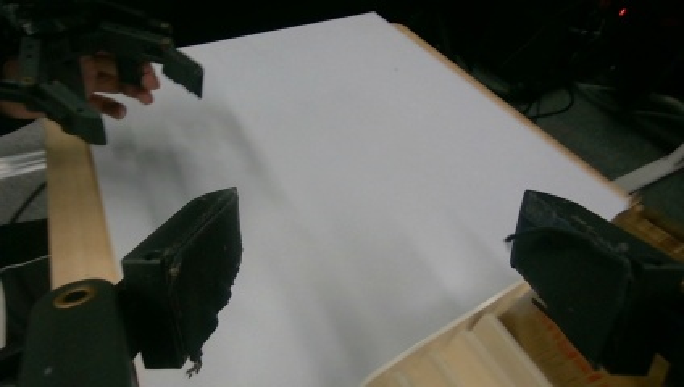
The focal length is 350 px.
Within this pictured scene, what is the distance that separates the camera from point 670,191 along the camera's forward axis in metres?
1.33

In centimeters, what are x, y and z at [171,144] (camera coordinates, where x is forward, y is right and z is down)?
(40.0, -19.4, -5.6)

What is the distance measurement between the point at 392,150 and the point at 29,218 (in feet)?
3.60

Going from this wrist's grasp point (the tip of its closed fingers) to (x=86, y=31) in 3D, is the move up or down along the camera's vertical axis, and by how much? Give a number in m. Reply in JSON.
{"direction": "up", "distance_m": 0.123}

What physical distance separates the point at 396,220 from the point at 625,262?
29.3 cm

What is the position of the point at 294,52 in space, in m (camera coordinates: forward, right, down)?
(0.546, -0.073, -0.220)

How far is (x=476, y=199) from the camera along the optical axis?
1.248 ft

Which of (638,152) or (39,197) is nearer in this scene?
(39,197)

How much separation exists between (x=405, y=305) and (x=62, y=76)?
30.9cm

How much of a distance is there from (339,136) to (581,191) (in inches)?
11.32

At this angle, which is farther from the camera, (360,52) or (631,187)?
(631,187)

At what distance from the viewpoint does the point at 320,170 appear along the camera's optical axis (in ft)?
1.28

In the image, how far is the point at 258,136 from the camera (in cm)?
42.0

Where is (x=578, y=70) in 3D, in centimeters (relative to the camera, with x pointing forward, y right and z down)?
(166.1, 113.1, -58.8)

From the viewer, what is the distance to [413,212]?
1.188 ft

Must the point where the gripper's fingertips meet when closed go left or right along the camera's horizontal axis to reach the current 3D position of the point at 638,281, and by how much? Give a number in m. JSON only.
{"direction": "right", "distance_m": 0.042}

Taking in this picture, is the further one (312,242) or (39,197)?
(39,197)

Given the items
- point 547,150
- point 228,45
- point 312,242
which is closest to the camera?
point 312,242

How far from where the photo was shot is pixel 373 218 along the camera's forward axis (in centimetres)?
35.3

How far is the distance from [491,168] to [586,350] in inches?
14.62

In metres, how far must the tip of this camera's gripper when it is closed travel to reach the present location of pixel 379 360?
0.20

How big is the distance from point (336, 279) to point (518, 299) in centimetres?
14.4

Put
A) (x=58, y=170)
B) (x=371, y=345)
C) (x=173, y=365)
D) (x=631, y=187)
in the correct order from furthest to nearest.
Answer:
(x=631, y=187), (x=58, y=170), (x=371, y=345), (x=173, y=365)

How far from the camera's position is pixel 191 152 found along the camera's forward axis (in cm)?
39.5

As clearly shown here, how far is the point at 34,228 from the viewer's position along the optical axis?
443 mm

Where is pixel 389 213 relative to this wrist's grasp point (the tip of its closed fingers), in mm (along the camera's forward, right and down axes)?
(247, 40, 14)

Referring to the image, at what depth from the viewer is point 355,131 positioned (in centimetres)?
43.8
